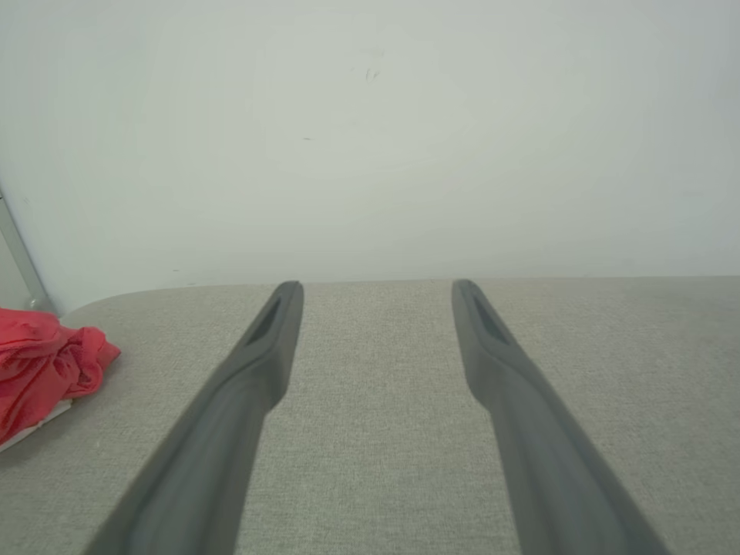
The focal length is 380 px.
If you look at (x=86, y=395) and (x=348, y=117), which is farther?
(x=348, y=117)

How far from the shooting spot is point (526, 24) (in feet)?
1.700

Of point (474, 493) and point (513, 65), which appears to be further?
point (513, 65)

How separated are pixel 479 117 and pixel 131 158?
0.567 metres

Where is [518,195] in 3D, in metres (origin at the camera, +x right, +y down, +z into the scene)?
(0.254, -0.141, 0.628)

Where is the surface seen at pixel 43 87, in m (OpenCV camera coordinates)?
(-0.506, -0.295, 0.582)

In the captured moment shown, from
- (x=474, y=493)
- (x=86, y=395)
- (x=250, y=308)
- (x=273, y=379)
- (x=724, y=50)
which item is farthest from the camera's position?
(x=724, y=50)

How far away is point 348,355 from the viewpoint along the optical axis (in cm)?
34.5

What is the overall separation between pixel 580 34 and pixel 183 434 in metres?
0.687

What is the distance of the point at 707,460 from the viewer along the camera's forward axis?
0.229m

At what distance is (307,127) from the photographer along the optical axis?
23.47 inches

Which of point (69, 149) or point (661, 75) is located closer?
point (661, 75)

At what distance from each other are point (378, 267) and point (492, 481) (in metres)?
0.490

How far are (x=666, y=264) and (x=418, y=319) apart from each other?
581 mm

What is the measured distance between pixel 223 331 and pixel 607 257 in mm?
655

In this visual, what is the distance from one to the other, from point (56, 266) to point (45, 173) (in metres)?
0.182

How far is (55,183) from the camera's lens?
65.4cm

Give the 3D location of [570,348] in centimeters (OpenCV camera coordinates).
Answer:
(18.3, 6.4, 33.7)

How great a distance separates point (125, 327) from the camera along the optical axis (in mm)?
426

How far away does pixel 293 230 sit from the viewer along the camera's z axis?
2.208 feet

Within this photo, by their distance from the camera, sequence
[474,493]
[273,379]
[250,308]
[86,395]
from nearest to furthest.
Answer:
[273,379]
[474,493]
[86,395]
[250,308]

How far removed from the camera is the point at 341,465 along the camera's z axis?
0.817 ft

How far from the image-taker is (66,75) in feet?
1.883
